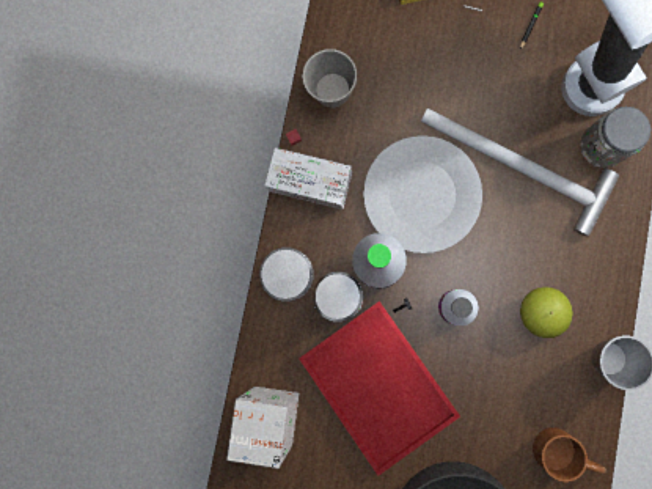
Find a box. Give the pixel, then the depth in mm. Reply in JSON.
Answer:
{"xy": [308, 178], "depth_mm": 1333}

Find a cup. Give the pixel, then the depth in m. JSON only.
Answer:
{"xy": [330, 77], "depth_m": 1.411}

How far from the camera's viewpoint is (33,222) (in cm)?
210.5

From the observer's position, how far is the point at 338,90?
140.9 cm

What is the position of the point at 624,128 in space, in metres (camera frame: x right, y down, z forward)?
(0.439, -0.171, 1.241)

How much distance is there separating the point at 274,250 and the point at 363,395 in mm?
269

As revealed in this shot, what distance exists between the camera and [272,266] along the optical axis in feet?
4.475

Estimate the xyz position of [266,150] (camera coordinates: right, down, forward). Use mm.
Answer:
(-148, -233, 2083)

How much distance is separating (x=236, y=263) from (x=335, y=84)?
2.514 ft

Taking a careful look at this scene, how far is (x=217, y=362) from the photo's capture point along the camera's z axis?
2055 millimetres

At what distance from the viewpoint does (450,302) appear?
50.39 inches

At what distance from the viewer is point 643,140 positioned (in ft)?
4.063

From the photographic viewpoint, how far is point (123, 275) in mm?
2082

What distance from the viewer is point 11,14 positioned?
2.146 meters

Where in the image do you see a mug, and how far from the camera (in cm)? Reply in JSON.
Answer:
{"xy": [563, 455], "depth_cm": 134.9}
